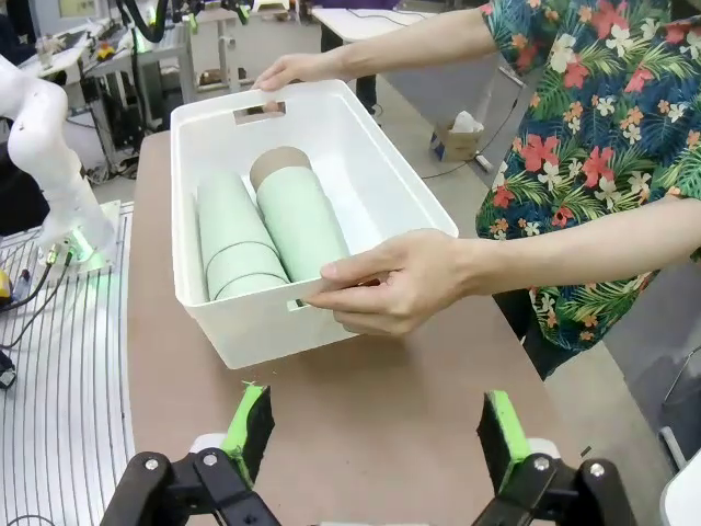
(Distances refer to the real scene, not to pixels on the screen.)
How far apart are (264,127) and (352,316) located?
36.0cm

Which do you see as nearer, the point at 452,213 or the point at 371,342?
the point at 371,342

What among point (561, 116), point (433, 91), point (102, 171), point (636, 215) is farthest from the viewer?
point (433, 91)

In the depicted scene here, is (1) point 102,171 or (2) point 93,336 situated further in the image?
(1) point 102,171

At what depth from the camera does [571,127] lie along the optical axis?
50.5 cm

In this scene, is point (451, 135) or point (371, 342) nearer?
point (371, 342)

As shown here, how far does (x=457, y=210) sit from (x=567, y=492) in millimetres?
2232

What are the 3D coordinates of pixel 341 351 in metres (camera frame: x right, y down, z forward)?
(-0.014, 0.111, 0.571)

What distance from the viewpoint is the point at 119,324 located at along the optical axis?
0.717 m

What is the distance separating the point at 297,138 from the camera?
0.580 meters

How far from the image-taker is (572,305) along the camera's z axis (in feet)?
1.967

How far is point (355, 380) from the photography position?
1.778ft

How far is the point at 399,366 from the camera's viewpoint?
56.0cm

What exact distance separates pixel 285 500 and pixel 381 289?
12.26 inches

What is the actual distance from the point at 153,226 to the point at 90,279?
0.848ft

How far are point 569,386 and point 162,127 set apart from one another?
8.834ft

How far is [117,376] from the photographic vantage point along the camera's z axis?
2.127 feet

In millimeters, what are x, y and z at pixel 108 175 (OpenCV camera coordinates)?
(-1530, -635, 2097)

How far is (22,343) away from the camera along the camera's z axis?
651mm

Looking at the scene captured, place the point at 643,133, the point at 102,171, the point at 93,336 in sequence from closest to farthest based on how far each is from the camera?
the point at 643,133 < the point at 93,336 < the point at 102,171

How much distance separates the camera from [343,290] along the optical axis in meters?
0.329

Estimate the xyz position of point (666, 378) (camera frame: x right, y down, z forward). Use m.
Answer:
(1.655, 0.537, 1.532)

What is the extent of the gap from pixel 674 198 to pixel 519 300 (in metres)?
0.451
